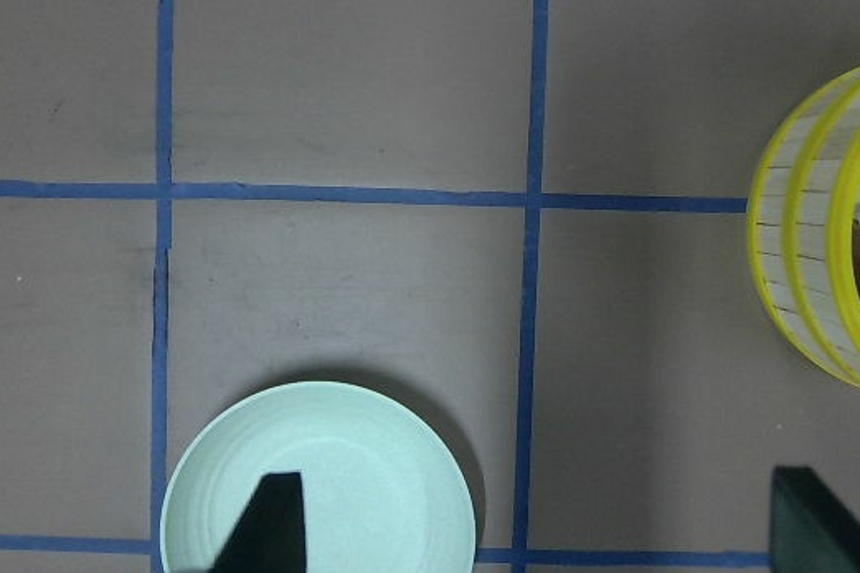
<question>What is the Euclidean distance from the gripper fingertips to the plate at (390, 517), in cm?</question>
<answer>38.3</answer>
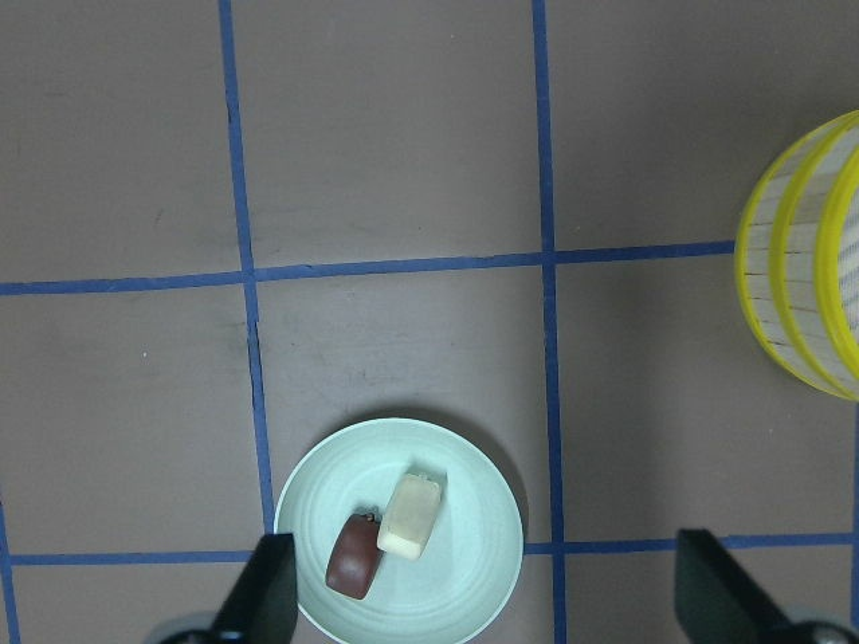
<question>What is the Euclidean distance from the gripper fingertips to the plate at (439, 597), in cm?</question>
<answer>39.9</answer>
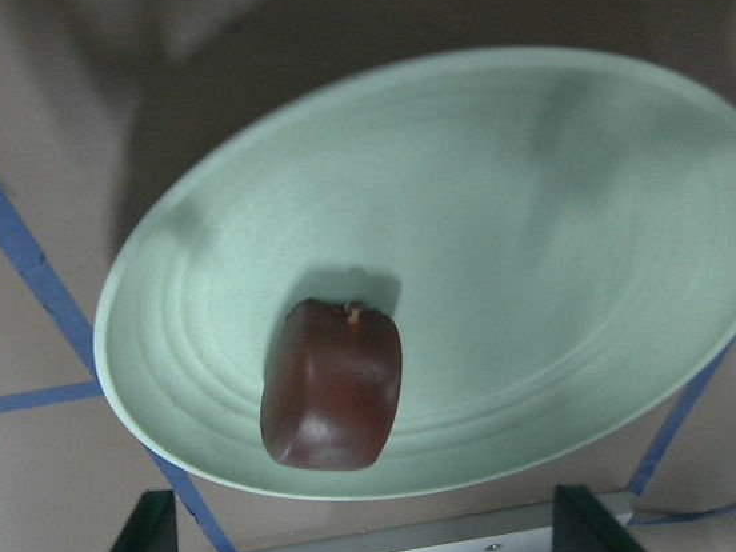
<question>What is the Euclidean distance from the gripper fingertips to the plate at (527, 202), in cm?</question>
<answer>9.6</answer>
